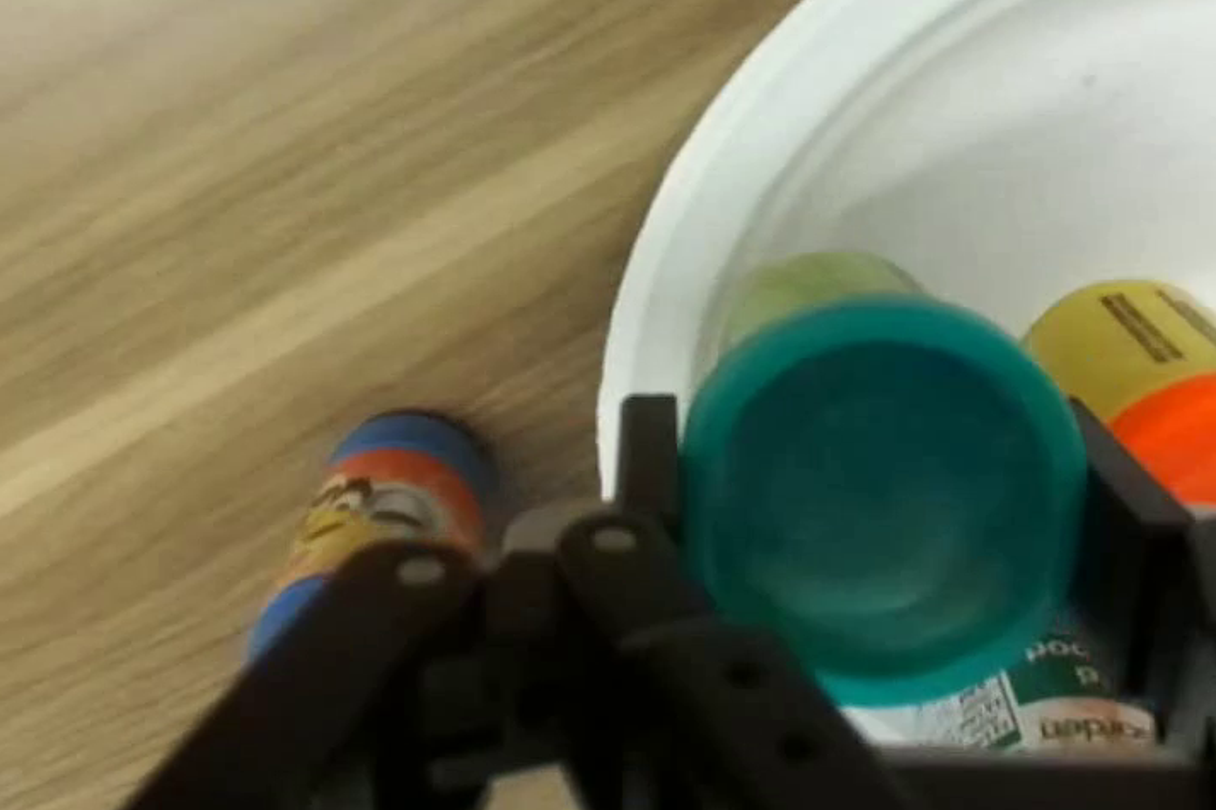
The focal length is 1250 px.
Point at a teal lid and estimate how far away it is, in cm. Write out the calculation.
Pixel: (877, 498)
Endpoints: (721, 353), (1049, 623)
Size in the image = sqrt((1049 - 721)^2 + (623 - 353)^2) = 425 px
Actual size ≈ 5.1 cm
Distance from the camera = focal length * actual size / size in the image = 1250 * 5.1 / 425 = 15.0 cm
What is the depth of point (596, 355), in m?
0.24
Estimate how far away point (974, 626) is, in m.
0.15
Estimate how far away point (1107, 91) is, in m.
0.21
